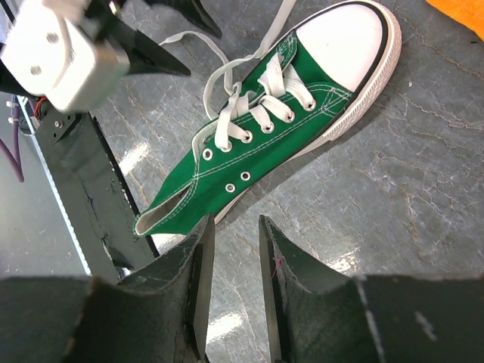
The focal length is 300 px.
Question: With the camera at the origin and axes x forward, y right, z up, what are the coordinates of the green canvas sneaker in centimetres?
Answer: (20.8, 5.1, 6.8)

